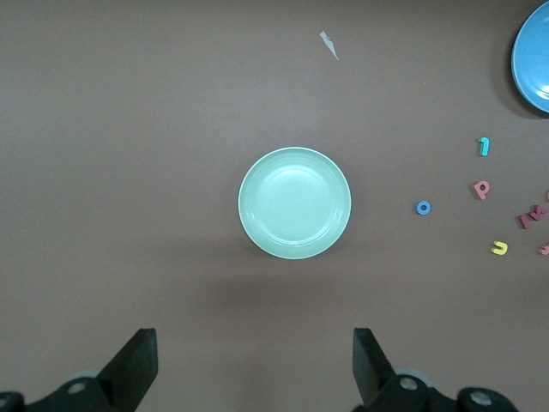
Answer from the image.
**Hey, how wide's the round pale mint-green shallow plate at <294, 196>?**
7.7 inches.

**How far does the blue plate at <530, 51> lie from the point of view of this shot?**
22.7 inches.

